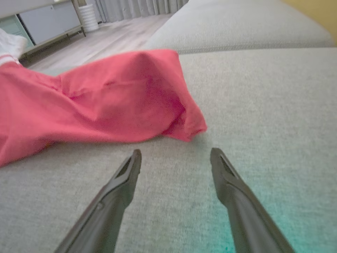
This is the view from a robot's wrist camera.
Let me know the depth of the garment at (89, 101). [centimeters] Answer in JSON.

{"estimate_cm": 16.1}

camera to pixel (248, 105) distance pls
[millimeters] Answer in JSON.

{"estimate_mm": 164}

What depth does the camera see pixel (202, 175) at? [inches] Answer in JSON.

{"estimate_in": 4.6}

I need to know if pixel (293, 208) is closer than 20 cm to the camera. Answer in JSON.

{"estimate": true}

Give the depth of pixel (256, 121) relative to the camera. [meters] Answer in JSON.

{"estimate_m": 0.146}

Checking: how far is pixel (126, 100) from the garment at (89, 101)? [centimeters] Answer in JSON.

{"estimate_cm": 4.0}

